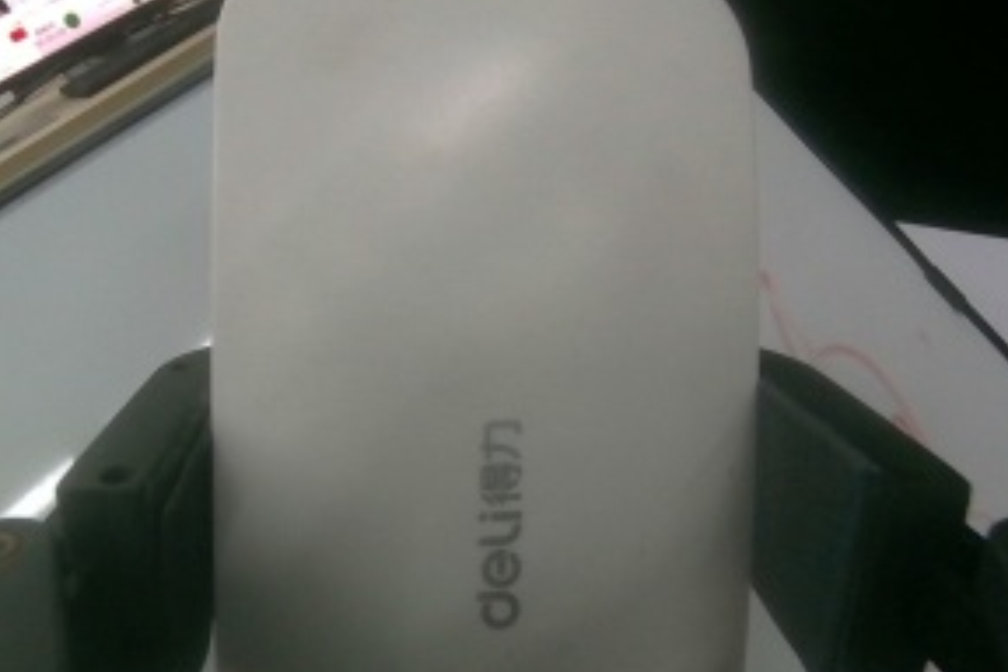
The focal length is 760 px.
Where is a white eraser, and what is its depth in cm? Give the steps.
Pixel: (488, 215)
Endpoints: (215, 348), (754, 348)
Apparent size = 754 − 215 = 539 px
Physical size ≈ 5.9 cm
Distance from the camera = focal length × physical size ÷ apparent size = 760 × 5.9 ÷ 539 = 8.3 cm
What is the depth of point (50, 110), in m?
1.39
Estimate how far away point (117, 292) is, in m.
0.15
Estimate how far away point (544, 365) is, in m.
0.08
